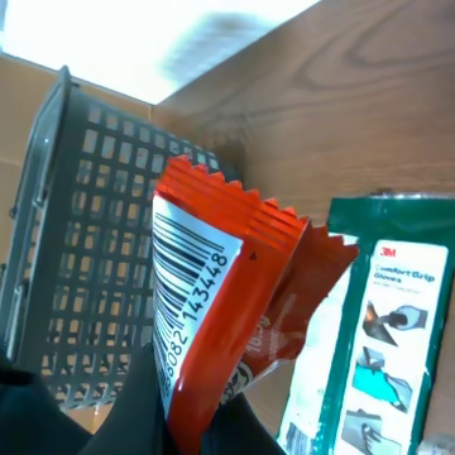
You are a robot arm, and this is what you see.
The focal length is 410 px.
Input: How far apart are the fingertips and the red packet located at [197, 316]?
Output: About 3.2 cm from the red packet located at [197, 316].
